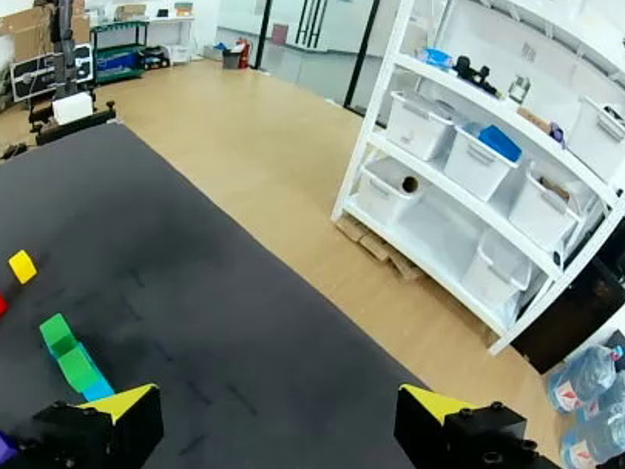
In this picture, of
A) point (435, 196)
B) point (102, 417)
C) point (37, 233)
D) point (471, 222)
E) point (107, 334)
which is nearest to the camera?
point (102, 417)

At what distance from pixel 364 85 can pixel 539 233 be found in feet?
8.38

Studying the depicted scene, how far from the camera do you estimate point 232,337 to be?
14.41 inches

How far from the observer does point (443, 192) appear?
5.964 feet

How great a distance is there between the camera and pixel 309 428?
30.3cm

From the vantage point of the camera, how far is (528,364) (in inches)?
52.84

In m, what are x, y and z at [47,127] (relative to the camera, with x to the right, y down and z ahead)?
(-1.792, -0.826, 1.616)

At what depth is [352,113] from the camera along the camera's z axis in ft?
10.81

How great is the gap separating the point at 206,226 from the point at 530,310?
136.9 cm

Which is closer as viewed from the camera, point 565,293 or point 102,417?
point 102,417

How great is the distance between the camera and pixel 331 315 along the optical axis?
425 mm

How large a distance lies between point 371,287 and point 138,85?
3034 mm

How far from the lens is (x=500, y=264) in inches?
50.46

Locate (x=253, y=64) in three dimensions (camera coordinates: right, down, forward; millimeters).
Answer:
(-694, -2184, 3691)

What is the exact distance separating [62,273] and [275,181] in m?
1.66

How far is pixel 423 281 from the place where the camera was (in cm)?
160.9

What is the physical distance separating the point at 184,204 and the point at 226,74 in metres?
3.50

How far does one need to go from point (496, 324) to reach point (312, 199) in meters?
1.21

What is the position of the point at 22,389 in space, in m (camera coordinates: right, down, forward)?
(-0.330, 0.164, 0.227)

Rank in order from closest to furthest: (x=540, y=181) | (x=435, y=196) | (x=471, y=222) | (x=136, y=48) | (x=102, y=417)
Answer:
(x=102, y=417)
(x=540, y=181)
(x=471, y=222)
(x=435, y=196)
(x=136, y=48)

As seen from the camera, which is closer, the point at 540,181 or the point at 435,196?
the point at 540,181

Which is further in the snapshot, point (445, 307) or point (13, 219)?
point (445, 307)

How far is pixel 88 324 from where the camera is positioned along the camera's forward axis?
0.32 metres
